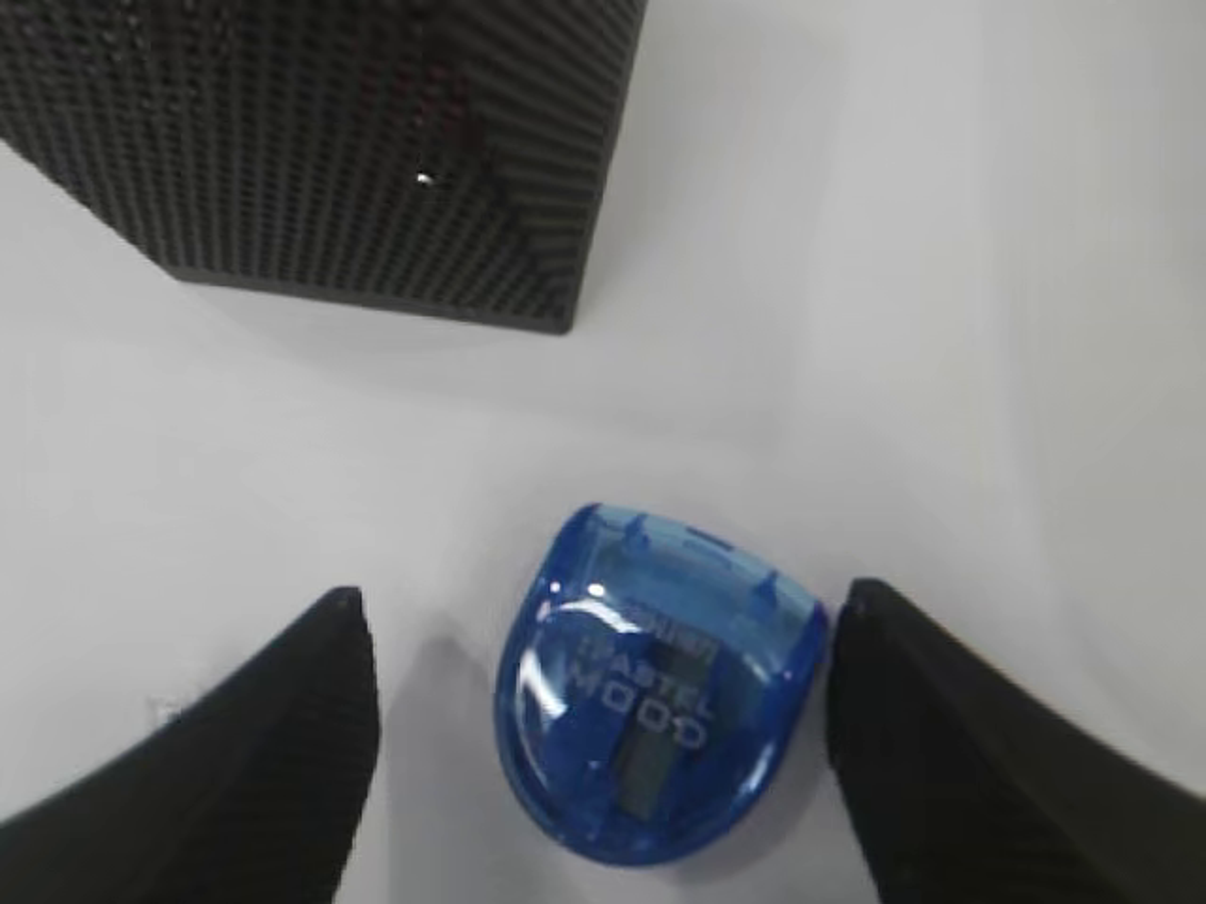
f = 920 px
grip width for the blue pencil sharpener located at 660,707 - 0.036 m.
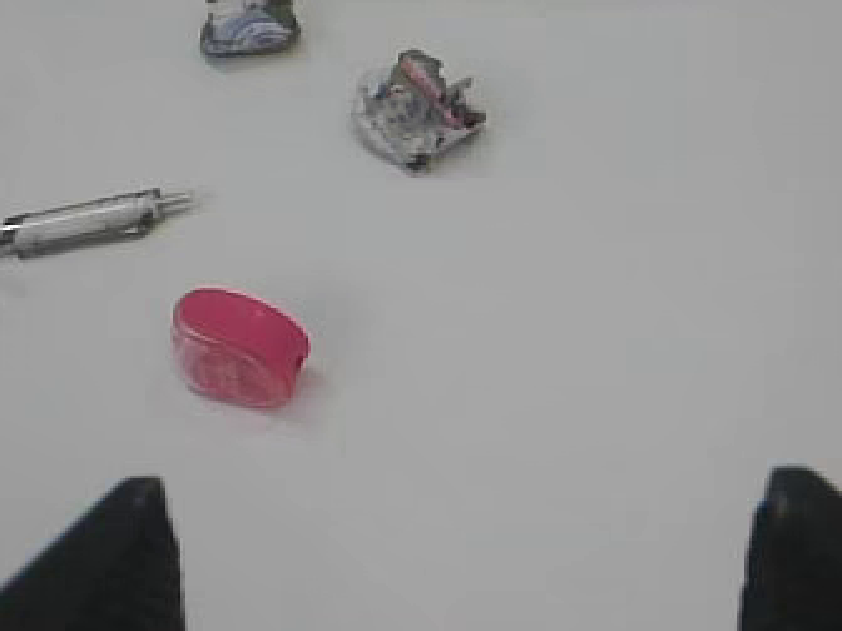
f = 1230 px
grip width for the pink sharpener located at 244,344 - 0.040 m.
